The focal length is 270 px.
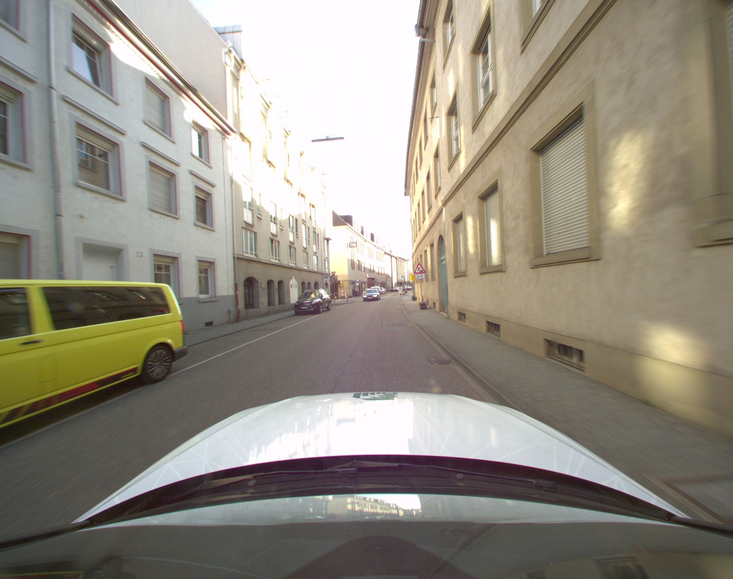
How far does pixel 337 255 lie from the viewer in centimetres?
4753

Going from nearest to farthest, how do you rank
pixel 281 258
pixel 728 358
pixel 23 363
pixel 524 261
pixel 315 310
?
pixel 728 358
pixel 23 363
pixel 524 261
pixel 315 310
pixel 281 258

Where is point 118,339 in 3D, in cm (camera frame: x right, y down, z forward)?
(-403, 80, 436)

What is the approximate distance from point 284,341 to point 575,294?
743 cm

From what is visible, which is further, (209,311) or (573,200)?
(209,311)

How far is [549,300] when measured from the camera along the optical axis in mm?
4900

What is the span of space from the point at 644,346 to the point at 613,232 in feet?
4.64

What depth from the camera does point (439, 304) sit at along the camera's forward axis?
15.0m

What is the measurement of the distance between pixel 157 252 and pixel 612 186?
12064 millimetres

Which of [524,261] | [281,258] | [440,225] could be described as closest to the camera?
[524,261]

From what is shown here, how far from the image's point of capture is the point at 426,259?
20211 millimetres

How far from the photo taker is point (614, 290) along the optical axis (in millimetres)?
3559

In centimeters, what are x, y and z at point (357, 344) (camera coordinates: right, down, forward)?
(-39, 154, 753)

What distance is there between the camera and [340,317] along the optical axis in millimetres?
14776

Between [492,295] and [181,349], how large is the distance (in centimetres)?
750

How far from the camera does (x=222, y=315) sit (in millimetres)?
13102

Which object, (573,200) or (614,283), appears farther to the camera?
(573,200)

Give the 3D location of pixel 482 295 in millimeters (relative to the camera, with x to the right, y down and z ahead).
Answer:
(3259, 219, 8076)

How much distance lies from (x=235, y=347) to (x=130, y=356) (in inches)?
141

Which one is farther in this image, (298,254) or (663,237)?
(298,254)

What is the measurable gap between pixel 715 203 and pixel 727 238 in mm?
361

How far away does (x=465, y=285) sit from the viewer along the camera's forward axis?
9589mm

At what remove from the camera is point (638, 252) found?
10.5ft
